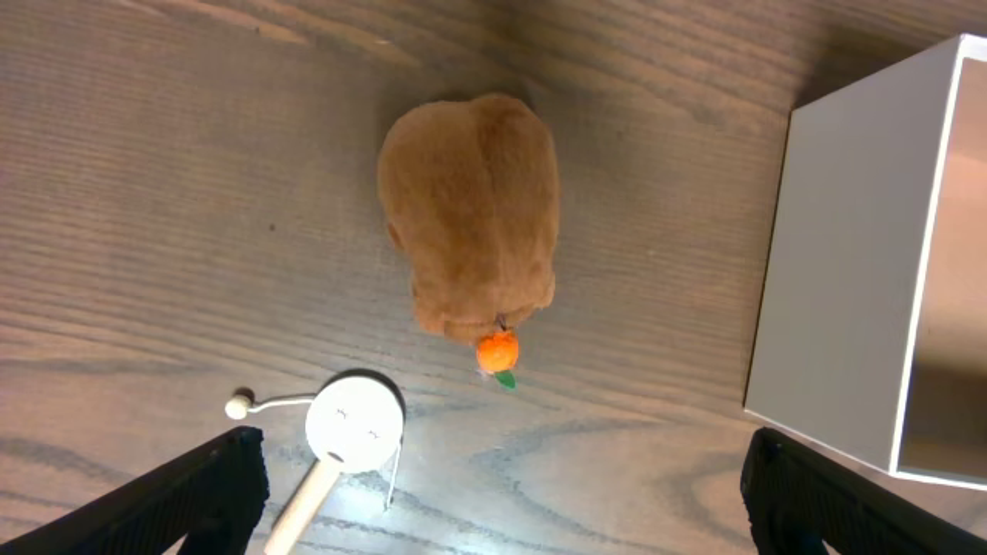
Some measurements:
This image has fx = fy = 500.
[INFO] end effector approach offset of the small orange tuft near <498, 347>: 126 millimeters
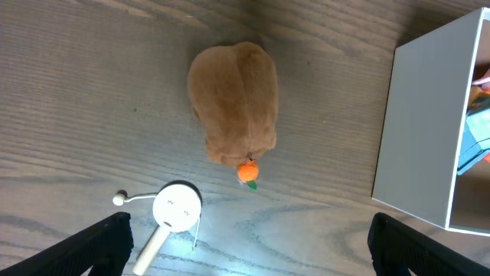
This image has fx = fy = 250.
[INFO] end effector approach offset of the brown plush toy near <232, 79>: 126 millimeters
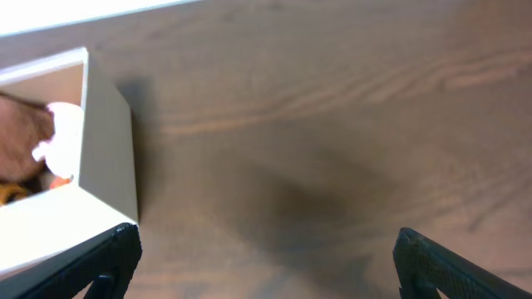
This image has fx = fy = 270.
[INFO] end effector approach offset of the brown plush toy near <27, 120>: 202 millimeters
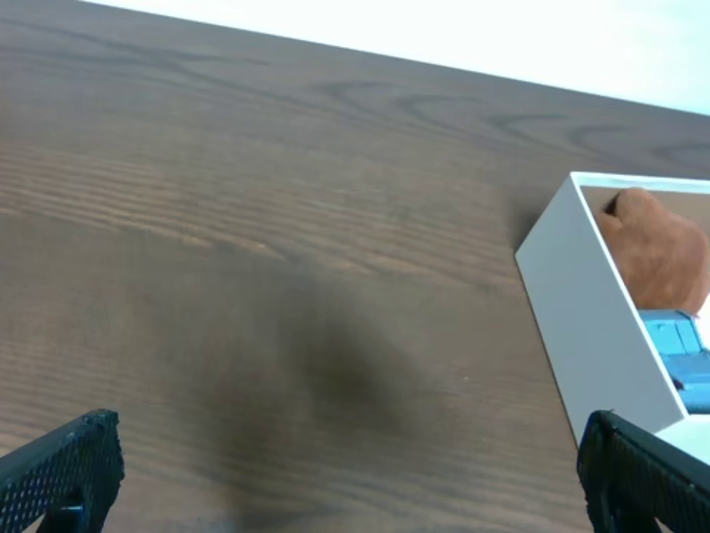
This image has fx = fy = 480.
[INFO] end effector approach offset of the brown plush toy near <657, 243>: 238 millimeters
